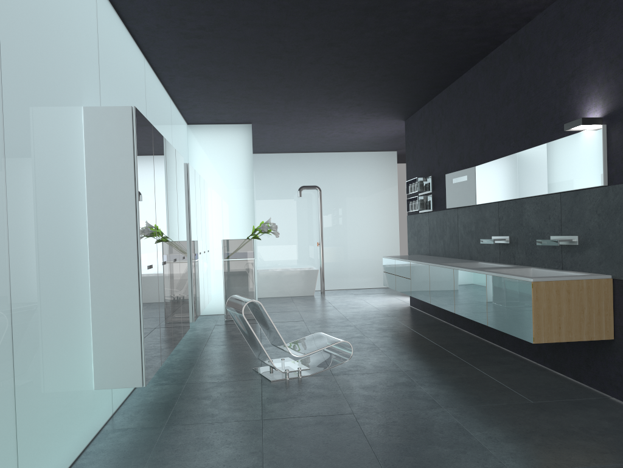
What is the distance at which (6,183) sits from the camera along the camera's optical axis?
288 cm

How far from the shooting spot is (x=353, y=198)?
14844 millimetres

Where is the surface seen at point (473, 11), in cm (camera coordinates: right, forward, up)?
(169, 563, 244)

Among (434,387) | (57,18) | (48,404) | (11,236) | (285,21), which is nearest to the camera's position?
(11,236)

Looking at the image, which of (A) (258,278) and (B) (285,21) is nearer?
(B) (285,21)

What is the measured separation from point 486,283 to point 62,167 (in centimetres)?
406

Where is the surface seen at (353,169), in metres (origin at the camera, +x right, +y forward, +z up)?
(1.15, 14.83, 2.10)

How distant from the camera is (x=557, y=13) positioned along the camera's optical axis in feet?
17.7

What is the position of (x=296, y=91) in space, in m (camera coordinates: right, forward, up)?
(-0.23, 8.48, 2.43)

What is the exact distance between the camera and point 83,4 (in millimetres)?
4310

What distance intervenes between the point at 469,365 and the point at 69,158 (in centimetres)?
459

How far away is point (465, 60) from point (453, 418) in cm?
489

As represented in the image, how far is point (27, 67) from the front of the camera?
3.20 m

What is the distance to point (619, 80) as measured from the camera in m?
4.53

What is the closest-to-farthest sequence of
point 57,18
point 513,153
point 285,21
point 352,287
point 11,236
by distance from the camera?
point 11,236 → point 57,18 → point 285,21 → point 513,153 → point 352,287

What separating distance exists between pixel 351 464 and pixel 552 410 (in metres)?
1.97

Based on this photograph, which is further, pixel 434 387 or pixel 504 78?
pixel 504 78

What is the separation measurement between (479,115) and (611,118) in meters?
2.83

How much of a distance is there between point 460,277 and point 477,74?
2.98m

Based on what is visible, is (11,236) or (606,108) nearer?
(11,236)

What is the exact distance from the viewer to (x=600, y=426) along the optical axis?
4080 mm

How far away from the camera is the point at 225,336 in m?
8.34

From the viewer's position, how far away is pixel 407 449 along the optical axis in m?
3.77
